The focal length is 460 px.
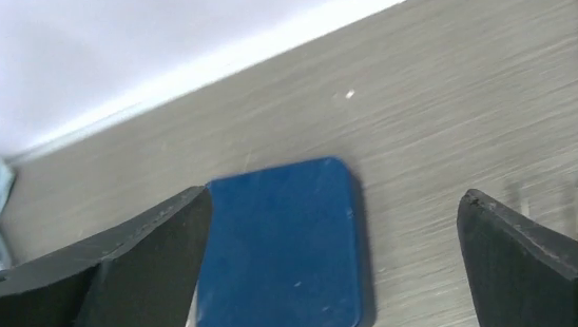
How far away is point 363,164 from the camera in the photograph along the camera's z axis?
549mm

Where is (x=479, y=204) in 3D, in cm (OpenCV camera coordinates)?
(5.4, 1.2, 12.4)

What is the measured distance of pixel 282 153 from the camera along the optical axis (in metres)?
0.60

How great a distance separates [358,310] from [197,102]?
1.290ft

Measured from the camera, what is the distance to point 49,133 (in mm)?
775

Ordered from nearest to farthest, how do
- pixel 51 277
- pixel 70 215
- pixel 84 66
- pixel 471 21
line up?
pixel 51 277, pixel 471 21, pixel 84 66, pixel 70 215

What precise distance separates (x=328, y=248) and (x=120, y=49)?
392 mm

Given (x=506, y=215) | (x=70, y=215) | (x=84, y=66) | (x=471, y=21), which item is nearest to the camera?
(x=506, y=215)

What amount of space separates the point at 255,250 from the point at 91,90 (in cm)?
37.7

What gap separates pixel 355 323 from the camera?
43.4 centimetres

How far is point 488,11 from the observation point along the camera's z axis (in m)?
0.54

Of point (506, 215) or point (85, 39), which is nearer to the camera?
point (506, 215)

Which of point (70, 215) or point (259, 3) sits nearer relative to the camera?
point (259, 3)

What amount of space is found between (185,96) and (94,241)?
2.023ft

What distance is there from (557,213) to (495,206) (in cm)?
39.6

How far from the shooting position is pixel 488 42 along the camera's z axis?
530 mm

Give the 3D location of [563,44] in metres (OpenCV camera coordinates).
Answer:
(0.319, -0.137, 0.491)

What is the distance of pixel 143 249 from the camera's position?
4.16 inches

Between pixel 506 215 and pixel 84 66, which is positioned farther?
pixel 84 66

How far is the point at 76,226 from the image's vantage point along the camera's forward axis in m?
0.71

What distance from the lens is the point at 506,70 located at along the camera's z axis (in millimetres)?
510

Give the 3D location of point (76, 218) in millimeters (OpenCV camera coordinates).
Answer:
(-309, 81, 710)

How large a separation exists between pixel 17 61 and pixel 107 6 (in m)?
0.15
